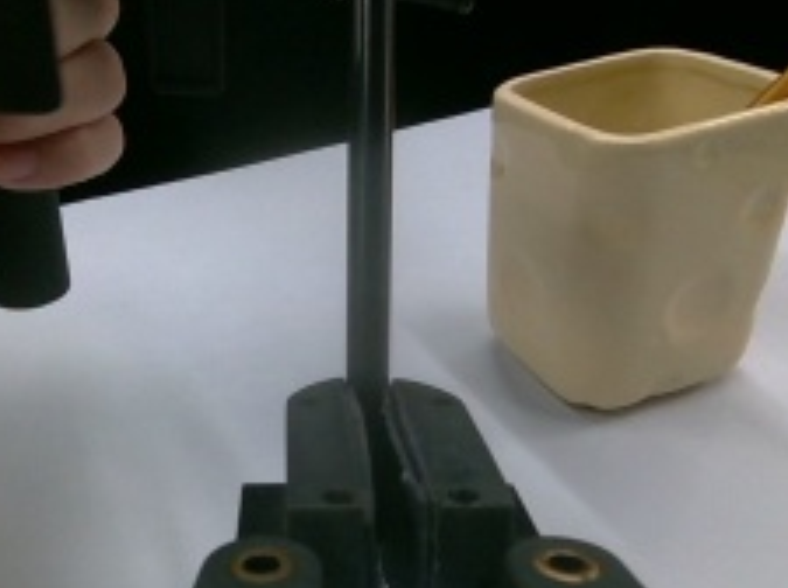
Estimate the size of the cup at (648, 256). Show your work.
True span ≈ 13.3 cm
Opposite edges: (645, 398), (654, 52)
Span in pixels = √((654 − 645)² + (398 − 52)²) = 346 px
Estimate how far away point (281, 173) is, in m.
0.541
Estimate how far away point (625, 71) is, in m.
0.290
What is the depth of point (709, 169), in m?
0.232
